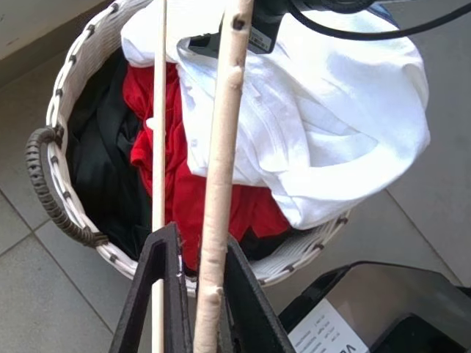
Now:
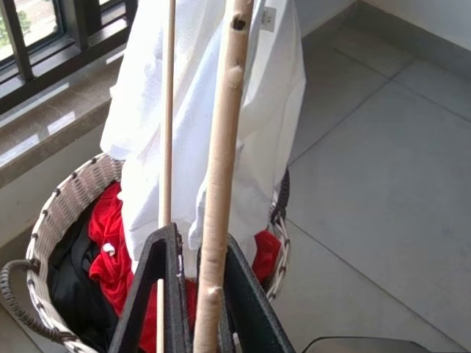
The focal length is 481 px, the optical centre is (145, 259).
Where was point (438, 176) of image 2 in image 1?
[470, 75]
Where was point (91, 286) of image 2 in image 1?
[125, 171]
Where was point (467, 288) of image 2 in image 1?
[464, 205]
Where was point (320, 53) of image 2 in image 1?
out of view
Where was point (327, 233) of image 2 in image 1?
hidden
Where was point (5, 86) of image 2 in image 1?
out of view
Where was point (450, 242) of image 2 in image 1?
[461, 153]
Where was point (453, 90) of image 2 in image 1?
out of view
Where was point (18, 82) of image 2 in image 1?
out of view
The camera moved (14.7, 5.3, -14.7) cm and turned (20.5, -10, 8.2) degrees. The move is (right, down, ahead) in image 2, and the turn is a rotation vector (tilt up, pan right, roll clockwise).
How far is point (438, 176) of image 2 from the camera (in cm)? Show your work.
Match in image 1: (470, 75)
Lens distortion: small
With the camera's turn undone = (470, 75) rotated by (-20.5, 10, -8.2) degrees = (551, 192)
Parallax in x = 551 - 438 = 113 px
Pixels from centre = 551 - 145 = 406 px
Depth = (focal length * move right - pixels from centre * move ahead) / parallax = (481 * 14.7 - 406 * (-14.7)) / 113 = (7070.7 - (-5968.2)) / 113 = 13038.9 / 113 = 115.4 cm
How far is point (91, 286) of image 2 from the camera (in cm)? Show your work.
Match in image 1: (125, 171)
Lens distortion: small
With the camera's turn undone = (125, 171) rotated by (-20.5, 10, -8.2) degrees = (210, 342)
Parallax in x = 210 - 91 = 119 px
Pixels from centre = 210 - 145 = 65 px
Depth = (focal length * move right - pixels from centre * move ahead) / parallax = (481 * 14.7 - 65 * (-14.7)) / 119 = (7070.7 - (-955.5)) / 119 = 8026.2 / 119 = 67.4 cm
